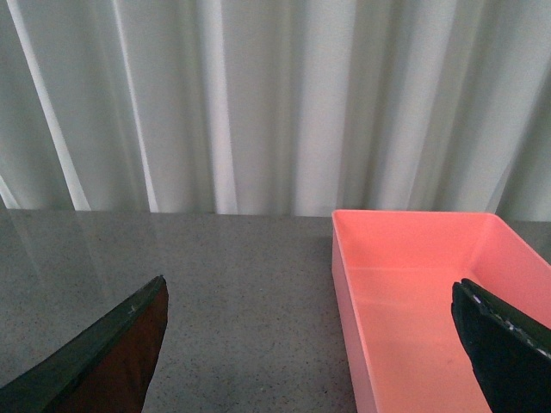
How far does the point at x=42, y=53 lie from the point of view of this shot? Roughly is fine. Tell me briefly.
Answer: About 55 centimetres from the camera.
Distance of the salmon-pink box bin at x=413, y=301 from the lens? Roughly is fine. Tell me briefly.
Answer: Approximately 49 centimetres.
For this image, is the point at x=31, y=116 less than 100 centimetres away from the camera?
Answer: yes
Does the point at x=371, y=228 fall at a range of less than 66 centimetres from the camera?
Answer: yes
What is the depth value of the point at x=528, y=286? Roughly is fine. Tell me briefly.
Answer: Roughly 44 centimetres.
What distance separates the point at x=185, y=330 from the camera? Roughly is fine. Answer in a sentence.
Answer: I'd say 45 centimetres.
